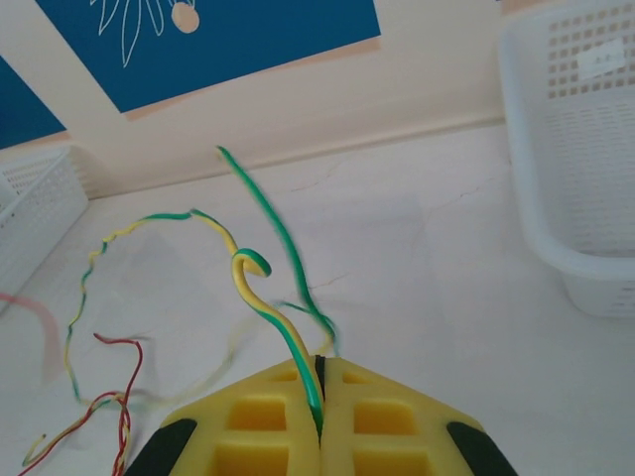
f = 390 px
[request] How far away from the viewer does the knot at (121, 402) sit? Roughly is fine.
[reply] 38 centimetres
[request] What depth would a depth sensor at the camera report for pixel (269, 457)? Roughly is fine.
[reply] 6 centimetres
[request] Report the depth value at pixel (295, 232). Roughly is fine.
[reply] 46 centimetres
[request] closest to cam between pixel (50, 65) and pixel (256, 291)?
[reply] pixel (256, 291)
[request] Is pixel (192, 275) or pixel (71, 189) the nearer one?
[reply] pixel (192, 275)
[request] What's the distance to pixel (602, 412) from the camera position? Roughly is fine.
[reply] 24 centimetres
